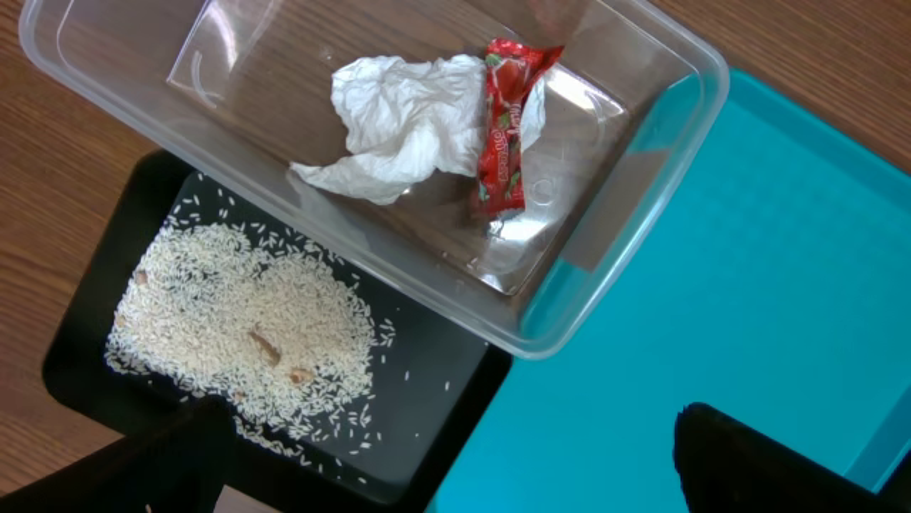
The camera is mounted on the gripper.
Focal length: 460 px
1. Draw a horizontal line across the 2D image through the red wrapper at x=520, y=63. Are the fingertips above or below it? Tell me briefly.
In the 2D image, the fingertips are below the red wrapper at x=520, y=63.
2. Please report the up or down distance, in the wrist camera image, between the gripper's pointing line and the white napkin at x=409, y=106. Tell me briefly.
Just 3.2 cm up.
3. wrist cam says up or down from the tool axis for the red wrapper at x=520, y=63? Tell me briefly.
In the picture, up.
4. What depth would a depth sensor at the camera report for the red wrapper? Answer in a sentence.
The depth is 29.8 cm.
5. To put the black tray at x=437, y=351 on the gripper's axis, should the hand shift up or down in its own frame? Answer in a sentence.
You'd move down.
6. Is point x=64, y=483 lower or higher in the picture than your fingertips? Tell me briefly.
Point x=64, y=483 is lower in the picture.
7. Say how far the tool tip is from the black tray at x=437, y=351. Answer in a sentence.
The black tray is 25.0 cm away.
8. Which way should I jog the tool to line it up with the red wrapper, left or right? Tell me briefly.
Right, judging by the image.
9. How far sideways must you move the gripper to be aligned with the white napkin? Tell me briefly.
Approximately 2.9 cm left.
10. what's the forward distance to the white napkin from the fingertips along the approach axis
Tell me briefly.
Estimated 22.2 cm.
